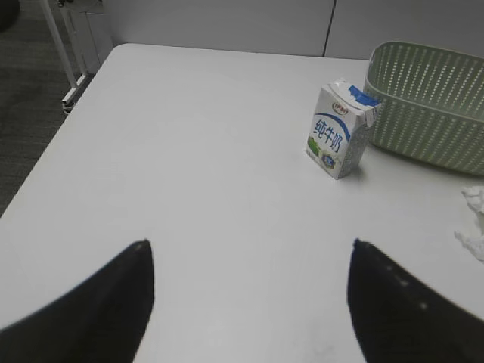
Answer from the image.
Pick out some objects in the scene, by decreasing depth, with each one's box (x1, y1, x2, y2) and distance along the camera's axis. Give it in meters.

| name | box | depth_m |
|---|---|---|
| green plastic basket | [365, 42, 484, 175] | 0.438 |
| milk carton | [306, 79, 380, 179] | 0.430 |

